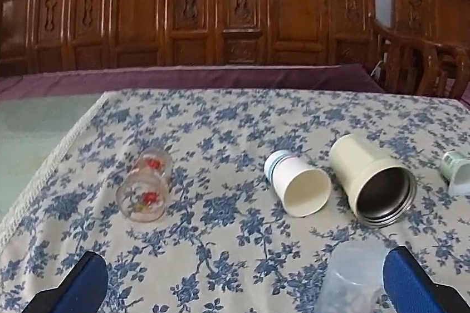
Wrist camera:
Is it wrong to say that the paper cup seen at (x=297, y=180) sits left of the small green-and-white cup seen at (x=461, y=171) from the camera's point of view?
No

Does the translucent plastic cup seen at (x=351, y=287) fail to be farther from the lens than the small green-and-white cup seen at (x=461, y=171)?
Yes

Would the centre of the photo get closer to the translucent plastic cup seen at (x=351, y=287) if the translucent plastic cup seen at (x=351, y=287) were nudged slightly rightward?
No

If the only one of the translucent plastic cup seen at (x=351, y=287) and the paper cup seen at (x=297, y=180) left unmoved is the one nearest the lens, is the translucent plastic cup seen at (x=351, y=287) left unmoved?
Yes

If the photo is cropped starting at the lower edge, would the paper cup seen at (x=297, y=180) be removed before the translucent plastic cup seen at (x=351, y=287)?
No

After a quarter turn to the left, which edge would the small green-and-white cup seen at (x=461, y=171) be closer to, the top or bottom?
Top

